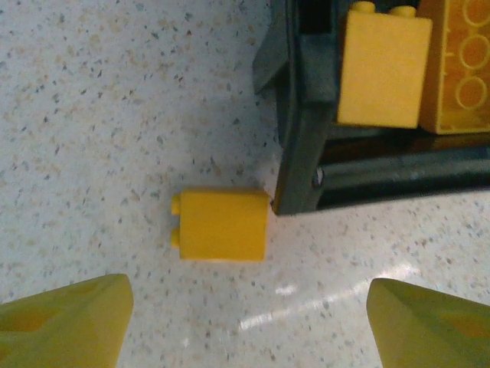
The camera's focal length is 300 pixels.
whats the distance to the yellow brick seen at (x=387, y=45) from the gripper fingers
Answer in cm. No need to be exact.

About 10cm

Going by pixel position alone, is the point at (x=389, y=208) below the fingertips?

No

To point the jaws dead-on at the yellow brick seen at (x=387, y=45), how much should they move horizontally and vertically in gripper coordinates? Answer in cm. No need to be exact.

Right: 5cm, up: 7cm

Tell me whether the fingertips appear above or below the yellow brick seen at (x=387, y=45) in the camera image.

Below

